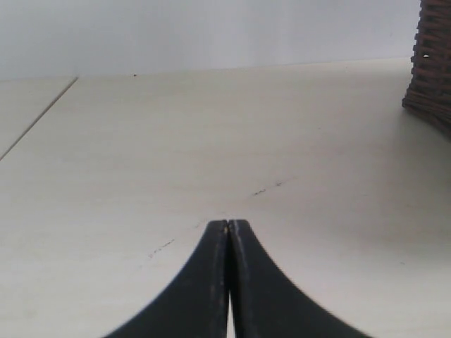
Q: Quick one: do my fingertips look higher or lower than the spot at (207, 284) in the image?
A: In the image, the fingertips appear higher than the spot at (207, 284).
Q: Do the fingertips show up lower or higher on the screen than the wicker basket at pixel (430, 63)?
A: The fingertips are lower in the picture.
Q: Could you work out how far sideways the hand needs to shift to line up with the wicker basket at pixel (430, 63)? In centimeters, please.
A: 24.0 cm to the right, more or less.
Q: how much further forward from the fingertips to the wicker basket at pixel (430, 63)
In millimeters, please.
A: The wicker basket at pixel (430, 63): 320 mm.
